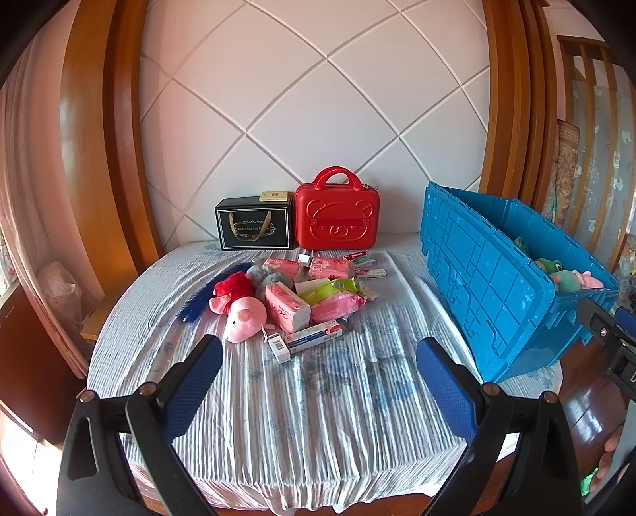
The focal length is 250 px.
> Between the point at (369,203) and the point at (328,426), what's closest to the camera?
the point at (328,426)
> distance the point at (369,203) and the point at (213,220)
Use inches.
approx. 24.8 inches
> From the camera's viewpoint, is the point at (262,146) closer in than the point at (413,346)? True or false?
false
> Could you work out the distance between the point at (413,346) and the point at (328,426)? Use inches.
approx. 10.9 inches
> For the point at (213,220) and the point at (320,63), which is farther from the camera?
the point at (213,220)
